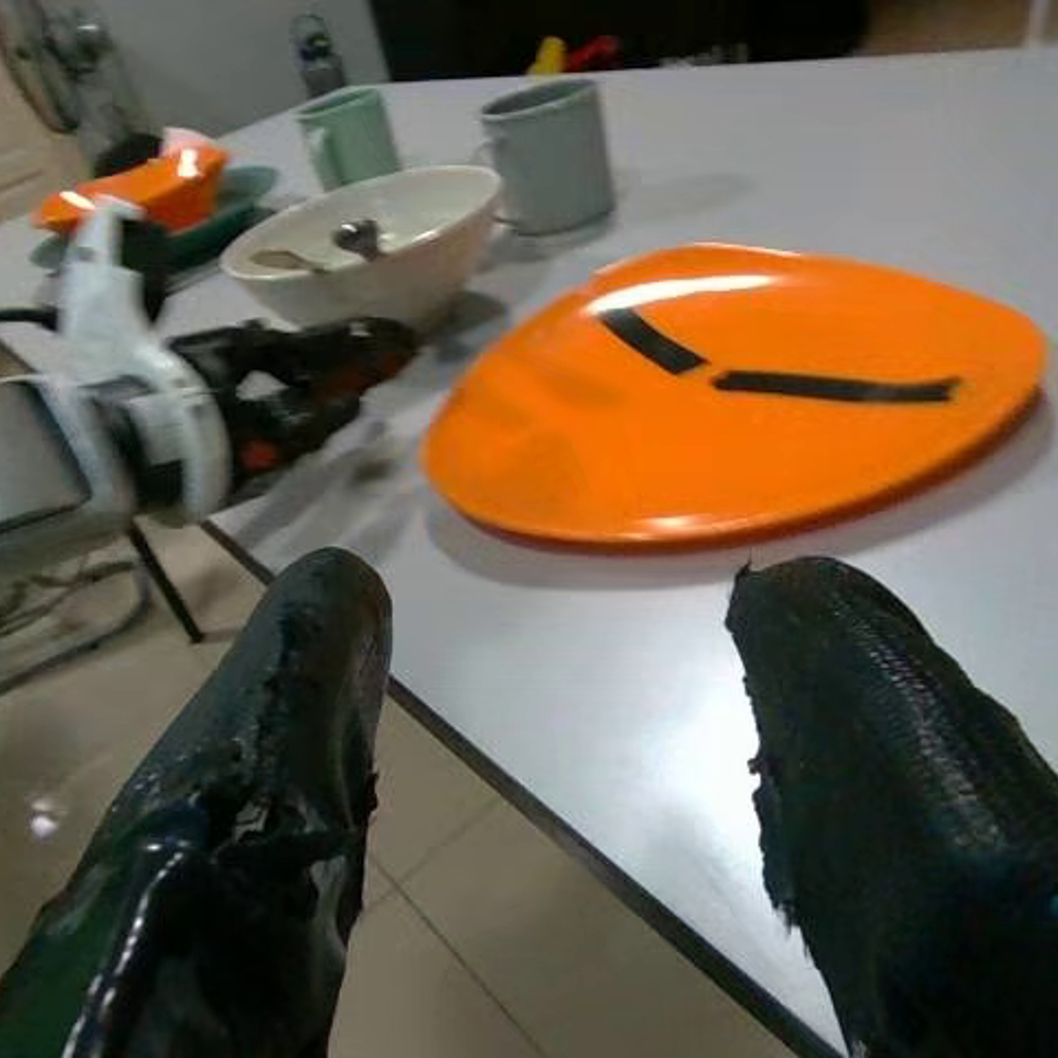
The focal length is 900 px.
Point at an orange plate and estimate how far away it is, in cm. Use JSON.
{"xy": [576, 435], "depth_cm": 35.7}
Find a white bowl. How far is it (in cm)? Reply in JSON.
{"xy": [419, 276], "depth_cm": 44.9}
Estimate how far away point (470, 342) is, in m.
0.46
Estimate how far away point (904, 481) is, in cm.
27.6
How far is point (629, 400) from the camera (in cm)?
36.6
